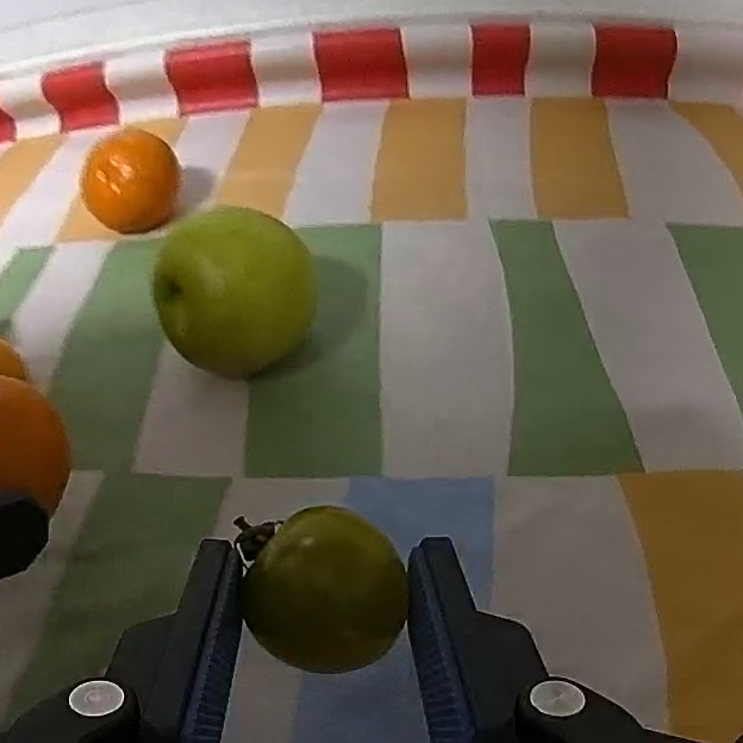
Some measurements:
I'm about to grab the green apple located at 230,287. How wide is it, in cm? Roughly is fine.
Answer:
Approximately 5 cm.
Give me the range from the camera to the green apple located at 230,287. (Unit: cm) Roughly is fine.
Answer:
The depth is 19 cm.
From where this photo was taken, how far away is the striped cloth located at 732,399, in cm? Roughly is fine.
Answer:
19 cm.
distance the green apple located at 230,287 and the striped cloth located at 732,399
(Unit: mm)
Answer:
Looks like 147 mm.
